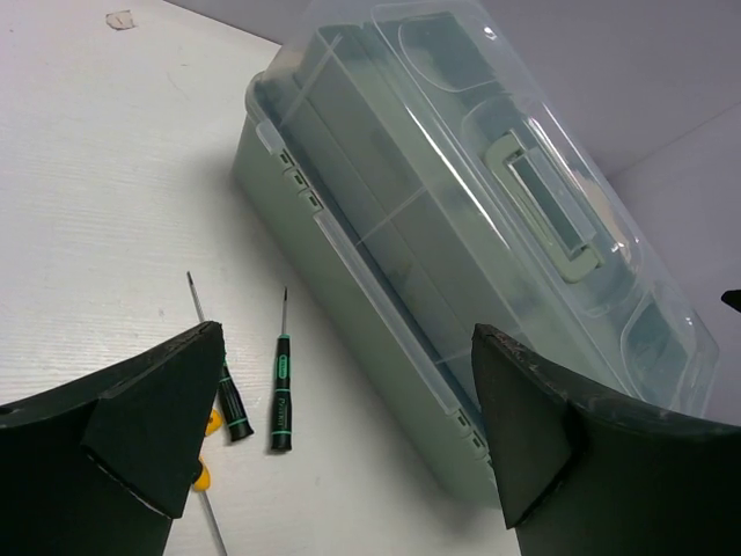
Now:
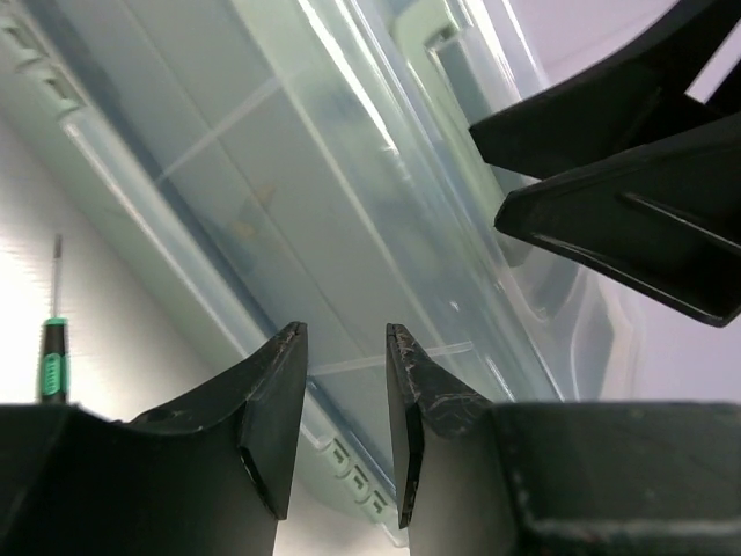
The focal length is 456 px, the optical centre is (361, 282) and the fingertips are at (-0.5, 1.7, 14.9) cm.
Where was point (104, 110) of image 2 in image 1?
[331, 210]
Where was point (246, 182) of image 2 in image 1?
[407, 241]
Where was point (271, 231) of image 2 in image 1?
[423, 275]
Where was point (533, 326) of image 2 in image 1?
[582, 319]
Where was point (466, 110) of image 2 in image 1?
[535, 196]
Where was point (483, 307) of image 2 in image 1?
[551, 312]
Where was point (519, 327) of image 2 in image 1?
[576, 321]
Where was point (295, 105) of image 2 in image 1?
[435, 201]
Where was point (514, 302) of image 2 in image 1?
[571, 306]
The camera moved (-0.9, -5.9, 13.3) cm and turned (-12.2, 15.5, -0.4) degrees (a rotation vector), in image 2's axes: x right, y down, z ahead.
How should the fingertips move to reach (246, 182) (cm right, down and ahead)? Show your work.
Match in image 1: (407, 241)
Lens distortion: small
Without the rotation = (407, 241) rotated by (12.2, -15.5, 0.4) degrees = (282, 138)
Parallax in y = 138 - 182 = -44 px
Pixels from centre = 138 - 282 = -144 px
Depth = (focal length · move down - pixels from centre · move ahead) / parallax = (456 · (-5.9) - (-144) · 13.3) / (-44) = (-2690.4 - (-1915.2)) / (-44) = -775.2 / (-44) = 17.6 cm
Right of the camera = (x - centre x) · depth / focal length = (246 - 361) · 17.6 / 456 = -4.4 cm
Down from the camera = (y - centre y) · depth / focal length = (182 - 282) · 17.6 / 456 = -3.9 cm
Offset = (right, down, depth) - fingertips = (-4.4, -3.9, 17.6) - (-0.5, 1.7, 14.9) = (-3.9, -5.6, 2.7) cm
Would closing now pinch that exact spot? no
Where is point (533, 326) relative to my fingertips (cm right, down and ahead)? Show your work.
Match in image 1: (582, 319)
Lens distortion: small
Without the rotation = (582, 319) rotated by (12.2, -15.5, 0.4) degrees = (445, 223)
Parallax in y = 223 - 326 = -103 px
Pixels from centre = 223 - 282 = -59 px
Depth = (focal length · move down - pixels from centre · move ahead) / parallax = (456 · (-5.9) - (-59) · 13.3) / (-103) = (-2690.4 - (-784.7)) / (-103) = -1905.7 / (-103) = 18.5 cm
Right of the camera = (x - centre x) · depth / focal length = (533 - 361) · 18.5 / 456 = 7.0 cm
Down from the camera = (y - centre y) · depth / focal length = (326 - 282) · 18.5 / 456 = 1.8 cm
Offset = (right, down, depth) - fingertips = (7.0, 1.8, 18.5) - (-0.5, 1.7, 14.9) = (7.5, 0.1, 3.6) cm
Would closing now pinch that exact spot? no
